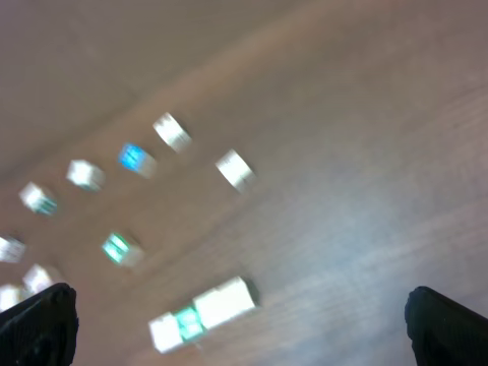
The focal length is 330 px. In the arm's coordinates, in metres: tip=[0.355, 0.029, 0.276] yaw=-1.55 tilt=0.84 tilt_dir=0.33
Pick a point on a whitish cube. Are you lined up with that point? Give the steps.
Whitish cube: at (233, 167)
Going straight down, the gripper lands at: (336, 304)
Offset right in the picture ≈ -0.107 m
Offset up in the picture ≈ 0.157 m
Picture right, in the arm's axes = (cos(yaw), sin(yaw)) = (cos(-1.55), sin(-1.55)) = (0.021, -1.000)
Picture up, in the arm's axes = (-sin(yaw), cos(yaw)) = (1.000, 0.021)
Move = offset right × picture right + offset up × picture up = -0.107 × (0.021, -1.000) + 0.157 × (1.000, 0.021) = (0.155, 0.110) m
New position = tip + move = (0.355, 0.029) + (0.155, 0.110) = (0.510, 0.139) m
Length of the move = √(0.155² + 0.110²) = 0.190 m
Lined up (within 0.02 m)? 0.190 ≥ 0.02, so no
